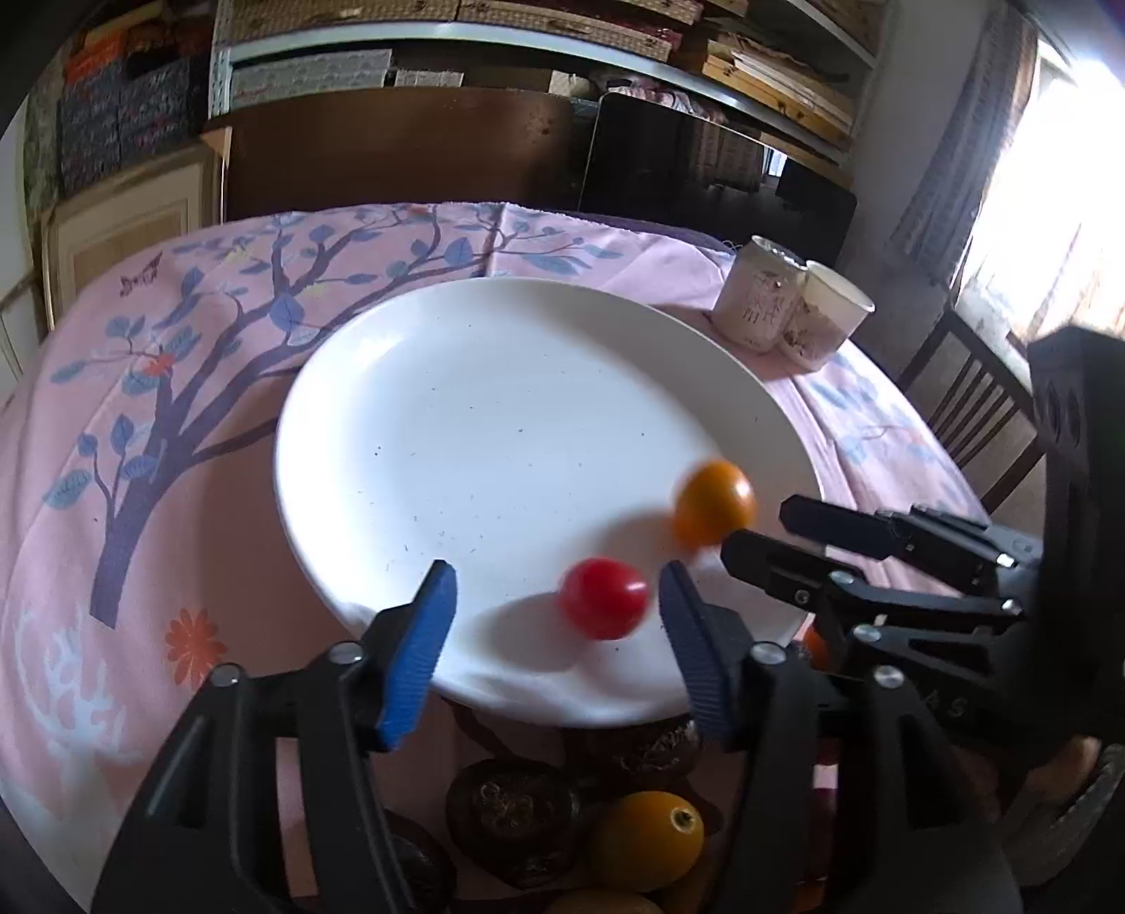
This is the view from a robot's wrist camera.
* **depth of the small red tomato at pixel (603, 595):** 5.3 inches
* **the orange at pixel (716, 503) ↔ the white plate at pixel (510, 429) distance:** 4.1 inches
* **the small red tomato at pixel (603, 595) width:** 1.1 inches
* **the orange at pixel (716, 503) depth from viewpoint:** 6.6 inches
